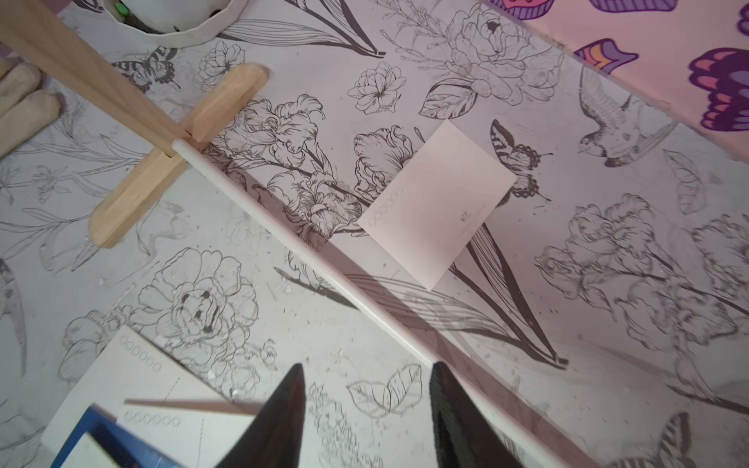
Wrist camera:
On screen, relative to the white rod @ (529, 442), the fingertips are higher.
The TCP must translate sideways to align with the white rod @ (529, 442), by 12.2cm right.
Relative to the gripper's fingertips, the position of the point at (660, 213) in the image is higher.
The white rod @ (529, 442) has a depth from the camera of 20.1cm.
